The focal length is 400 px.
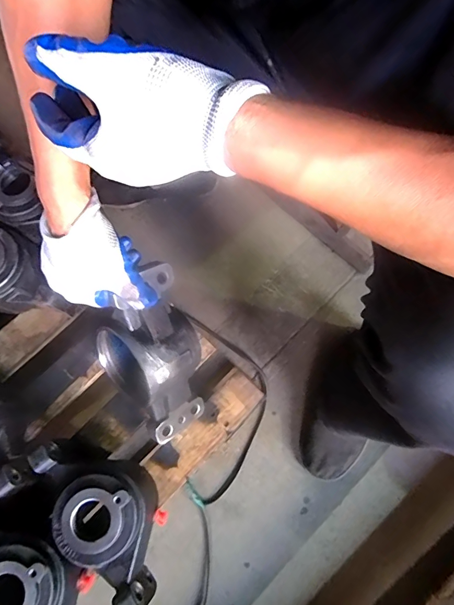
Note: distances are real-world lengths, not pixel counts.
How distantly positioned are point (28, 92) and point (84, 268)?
157 mm

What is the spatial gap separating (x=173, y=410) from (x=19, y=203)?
371mm

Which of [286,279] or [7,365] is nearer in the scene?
[7,365]

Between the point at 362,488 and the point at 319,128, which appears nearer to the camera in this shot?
the point at 319,128

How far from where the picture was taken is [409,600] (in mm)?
583

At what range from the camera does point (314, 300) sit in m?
0.719

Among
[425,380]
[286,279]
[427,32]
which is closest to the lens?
[427,32]

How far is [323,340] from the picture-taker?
0.701 m

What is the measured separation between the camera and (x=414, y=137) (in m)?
0.211

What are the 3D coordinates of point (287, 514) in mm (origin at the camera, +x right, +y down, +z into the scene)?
(101, 348, 628)

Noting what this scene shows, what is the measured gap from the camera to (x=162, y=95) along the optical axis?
0.231m

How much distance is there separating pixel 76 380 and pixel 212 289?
0.929 feet

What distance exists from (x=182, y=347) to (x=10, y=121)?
31.51 inches

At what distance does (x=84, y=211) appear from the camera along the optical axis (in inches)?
14.99

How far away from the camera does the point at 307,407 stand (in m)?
0.657

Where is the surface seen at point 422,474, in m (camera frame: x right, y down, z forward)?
(0.314, 0.276, 0.612)

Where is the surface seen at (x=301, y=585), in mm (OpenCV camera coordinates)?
(118, 446, 599)

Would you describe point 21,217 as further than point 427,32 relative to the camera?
Yes

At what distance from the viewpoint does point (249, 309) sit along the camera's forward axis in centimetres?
72.2

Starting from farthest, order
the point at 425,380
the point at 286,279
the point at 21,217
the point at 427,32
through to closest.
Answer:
the point at 286,279, the point at 21,217, the point at 425,380, the point at 427,32

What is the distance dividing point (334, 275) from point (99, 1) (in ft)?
1.762

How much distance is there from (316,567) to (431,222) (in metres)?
0.612

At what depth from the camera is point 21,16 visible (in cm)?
31.9
